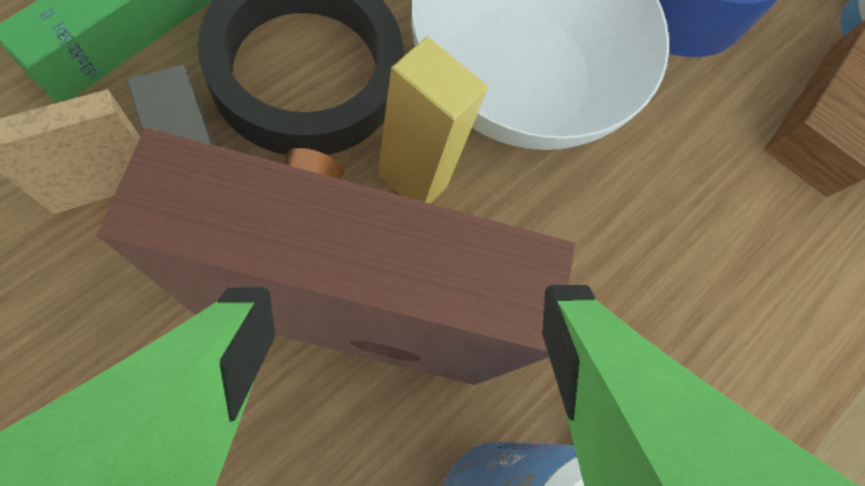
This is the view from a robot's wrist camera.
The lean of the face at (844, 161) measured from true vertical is 1 deg.
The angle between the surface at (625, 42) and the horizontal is 58 deg.
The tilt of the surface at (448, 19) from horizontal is 46 deg.
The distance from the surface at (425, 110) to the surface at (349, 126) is 7.5 centimeters.
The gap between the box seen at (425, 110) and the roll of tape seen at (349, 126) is 1.8 centimeters.
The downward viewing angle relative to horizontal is 70 deg.
